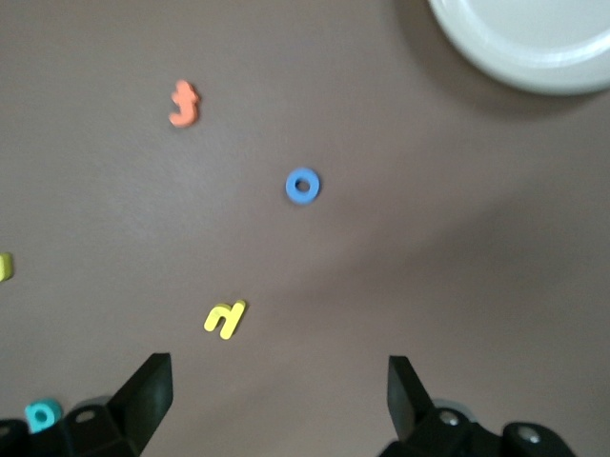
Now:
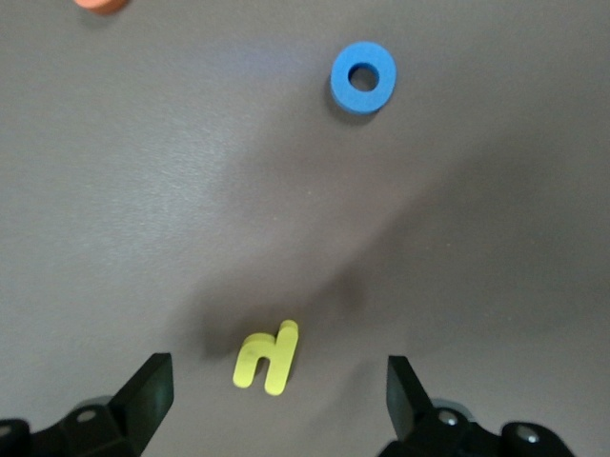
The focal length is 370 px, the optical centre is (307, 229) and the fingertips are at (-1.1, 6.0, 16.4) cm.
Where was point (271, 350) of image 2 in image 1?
[227, 313]
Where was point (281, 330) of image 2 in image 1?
[235, 304]
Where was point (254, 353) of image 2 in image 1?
[218, 313]
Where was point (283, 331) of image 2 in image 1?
[236, 305]
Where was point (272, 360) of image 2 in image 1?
[227, 319]
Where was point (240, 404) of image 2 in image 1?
[205, 341]
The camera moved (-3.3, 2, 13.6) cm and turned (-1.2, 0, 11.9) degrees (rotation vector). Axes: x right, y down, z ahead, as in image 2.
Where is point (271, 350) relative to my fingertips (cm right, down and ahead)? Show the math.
Same point in image 1: (227, 313)
Lens distortion: small
Corrected for the turn = (227, 313) rotated by (1.2, 0, -11.9) degrees = (246, 320)
Parallax in y = 320 − 350 = -30 px
Pixels from centre = 320 − 229 = 91 px
Depth = (focal length × move down − pixels from centre × move ahead) / parallax = (370 × 2 − 91 × 13.6) / (-30) = (740 − 1237.6) / (-30) = -497.6 / (-30) = 16.6 cm
Right of the camera = (x − centre x) × depth / focal length = (271 − 307) × 16.6 / 370 = -1.6 cm
Down from the camera = (y − centre y) × depth / focal length = (350 − 229) × 16.6 / 370 = 5.4 cm
From the fingertips = (right, down, depth) − fingertips = (-1.6, 5.4, 16.6) − (-1.1, 6.0, 16.4) = (-0.5, -0.6, 0.2) cm
If I closed now, would that point be between the fingertips? yes
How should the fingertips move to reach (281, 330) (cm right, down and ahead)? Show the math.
Same point in image 1: (235, 304)
Lens distortion: small
Corrected for the turn = (235, 304) rotated by (1.2, 0, -11.9) degrees = (251, 309)
Parallax in x = 251 − 281 = -30 px
Pixels from centre = 251 − 307 = -56 px
Depth = (focal length × move right − pixels from centre × move ahead) / parallax = (370 × (-3.3) − (-56) × 13.6) / (-30) = (-1221 − (-761.6)) / (-30) = -459.4 / (-30) = 15.3 cm
Right of the camera = (x − centre x) × depth / focal length = (281 − 307) × 15.3 / 370 = -1.1 cm
Down from the camera = (y − centre y) × depth / focal length = (330 − 229) × 15.3 / 370 = 4.2 cm
From the fingertips = (right, down, depth) − fingertips = (-1.1, 4.2, 15.3) − (-1.1, 6.0, 16.4) = (0.0, -1.8, -1.1) cm
If I closed now, would that point be between the fingertips? no
